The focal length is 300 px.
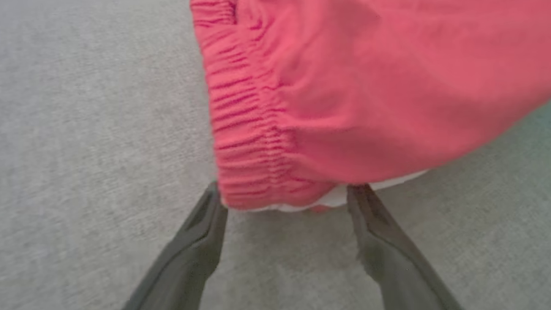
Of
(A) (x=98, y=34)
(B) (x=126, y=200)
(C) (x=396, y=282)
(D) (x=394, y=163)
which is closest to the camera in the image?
(C) (x=396, y=282)

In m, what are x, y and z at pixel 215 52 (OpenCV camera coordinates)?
(-0.020, -0.034, 0.102)

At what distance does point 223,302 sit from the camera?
97mm

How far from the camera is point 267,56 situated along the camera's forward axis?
0.10 metres

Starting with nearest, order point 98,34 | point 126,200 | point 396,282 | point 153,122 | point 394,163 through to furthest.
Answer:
1. point 396,282
2. point 394,163
3. point 126,200
4. point 153,122
5. point 98,34

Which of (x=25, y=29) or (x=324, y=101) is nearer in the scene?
(x=324, y=101)

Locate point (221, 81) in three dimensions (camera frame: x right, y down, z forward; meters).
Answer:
(-0.017, -0.023, 0.095)

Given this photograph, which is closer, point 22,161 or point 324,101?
point 324,101

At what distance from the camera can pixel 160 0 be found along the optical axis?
21.5cm

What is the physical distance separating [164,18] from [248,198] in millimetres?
159

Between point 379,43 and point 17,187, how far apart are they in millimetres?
142

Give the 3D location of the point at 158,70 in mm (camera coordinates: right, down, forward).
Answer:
(-62, -45, 162)

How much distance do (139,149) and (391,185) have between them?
0.11 metres

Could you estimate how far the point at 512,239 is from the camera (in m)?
0.12

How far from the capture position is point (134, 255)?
103mm

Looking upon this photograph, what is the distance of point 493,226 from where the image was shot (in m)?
0.13

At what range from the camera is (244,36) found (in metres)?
0.10

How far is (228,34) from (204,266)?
7.8cm

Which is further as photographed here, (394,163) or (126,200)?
(126,200)

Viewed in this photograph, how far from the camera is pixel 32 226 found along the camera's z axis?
0.10m

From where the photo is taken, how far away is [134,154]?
12.8cm

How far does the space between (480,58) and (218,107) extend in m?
0.10
